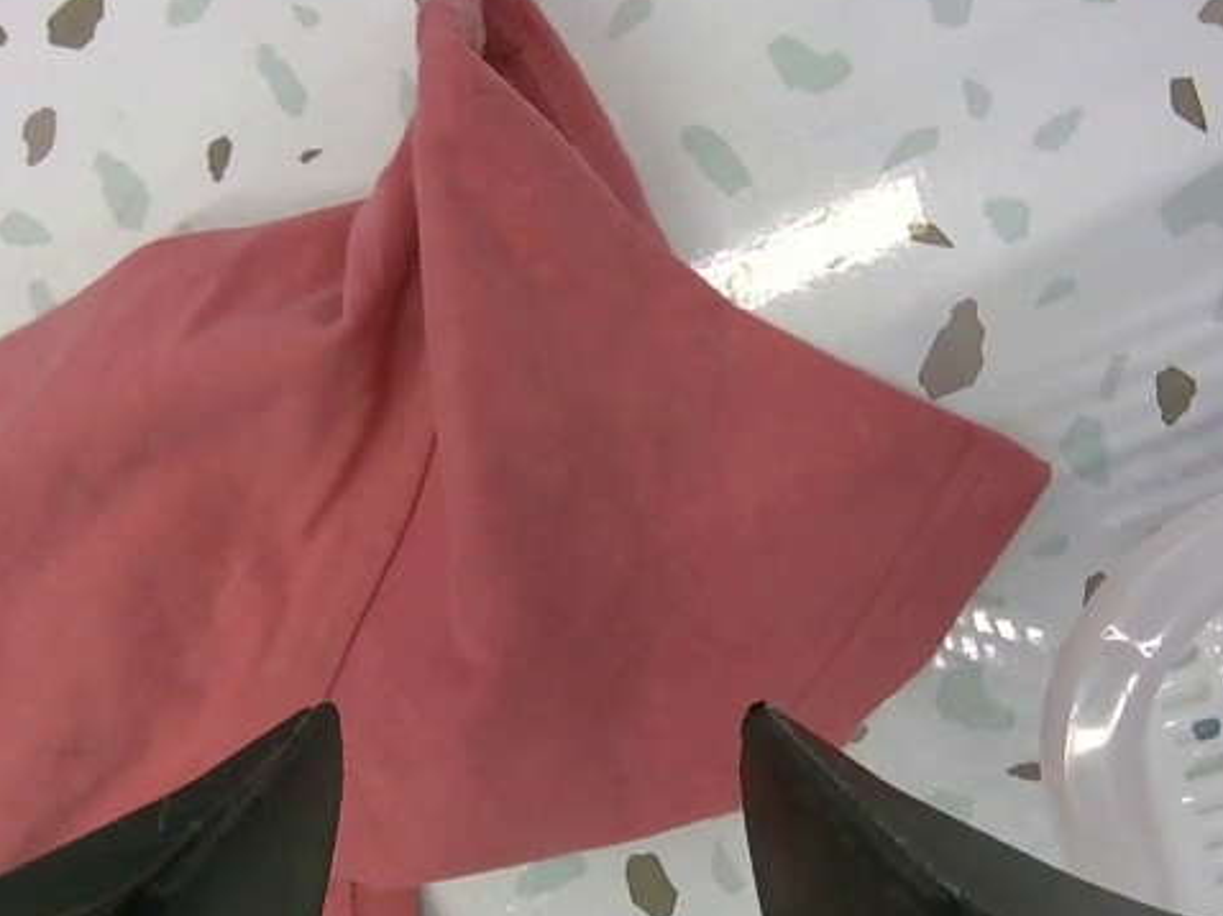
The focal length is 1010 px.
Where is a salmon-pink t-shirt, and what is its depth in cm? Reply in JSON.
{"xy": [433, 456], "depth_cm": 24.7}
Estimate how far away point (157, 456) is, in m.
0.233
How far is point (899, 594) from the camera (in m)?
0.240
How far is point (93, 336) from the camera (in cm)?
22.9
